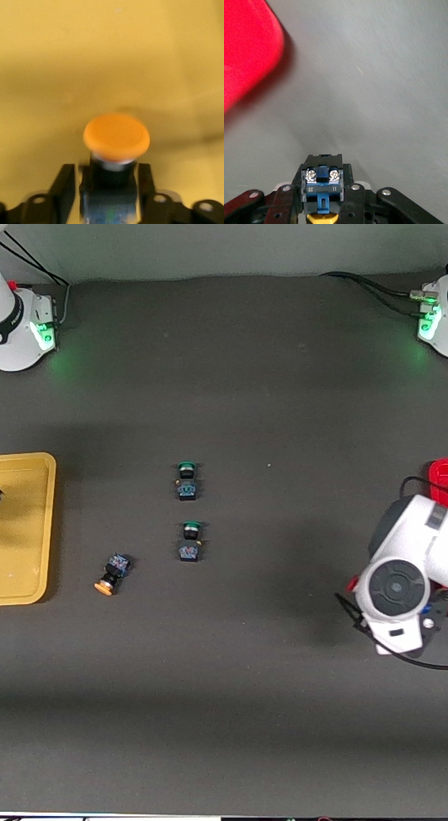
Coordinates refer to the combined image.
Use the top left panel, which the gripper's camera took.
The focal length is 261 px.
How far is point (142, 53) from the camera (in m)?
0.16
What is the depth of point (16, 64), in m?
0.17
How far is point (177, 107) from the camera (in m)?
0.18
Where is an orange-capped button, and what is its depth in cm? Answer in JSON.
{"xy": [115, 138], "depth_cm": 14.5}
